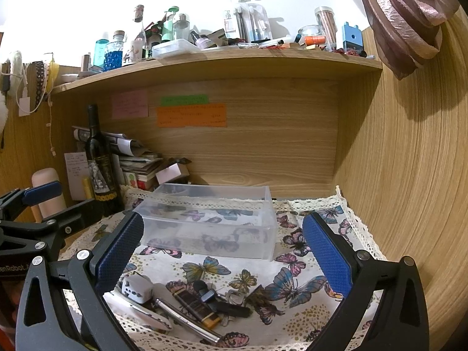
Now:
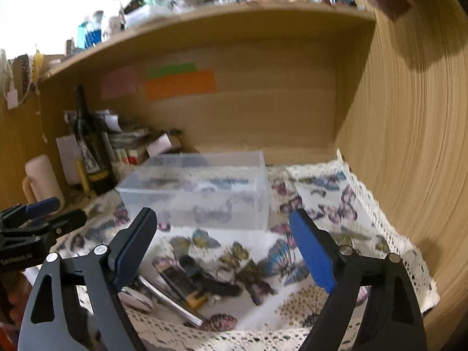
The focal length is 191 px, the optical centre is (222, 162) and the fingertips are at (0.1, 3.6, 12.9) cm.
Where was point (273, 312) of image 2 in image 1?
[281, 329]
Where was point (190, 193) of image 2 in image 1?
[198, 222]
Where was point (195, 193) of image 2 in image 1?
[203, 222]
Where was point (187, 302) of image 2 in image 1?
[203, 322]
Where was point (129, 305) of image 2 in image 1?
[146, 325]
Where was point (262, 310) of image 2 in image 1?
[272, 328]
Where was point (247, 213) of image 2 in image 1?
[253, 243]
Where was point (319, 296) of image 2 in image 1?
[320, 315]
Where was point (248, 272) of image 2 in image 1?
[258, 296]
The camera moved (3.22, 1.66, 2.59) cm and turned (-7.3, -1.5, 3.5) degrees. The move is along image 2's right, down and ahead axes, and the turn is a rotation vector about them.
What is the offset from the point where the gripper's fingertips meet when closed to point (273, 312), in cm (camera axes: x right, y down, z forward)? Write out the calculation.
Match in image 1: (281, 329)
Lens distortion: too large to triangulate
Estimated depth ≈ 14.2 cm
Right of the camera ≈ 5.0 cm
Down from the camera ≈ 15.1 cm
From the fingertips = (right, down, depth) - fingertips = (5.0, 15.1, 14.2) - (0.1, 3.6, 12.9) = (4.9, 11.5, 1.3) cm
Between the fingers? no
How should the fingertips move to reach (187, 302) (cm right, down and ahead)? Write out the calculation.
Match in image 1: (203, 322)
Lens distortion: too large to triangulate
Estimated depth ≈ 16.8 cm
Right of the camera ≈ -4.0 cm
Down from the camera ≈ 15.7 cm
From the fingertips = (right, down, depth) - fingertips = (-4.0, 15.7, 16.8) - (0.1, 3.6, 12.9) = (-4.1, 12.1, 3.9) cm
Between the fingers? no
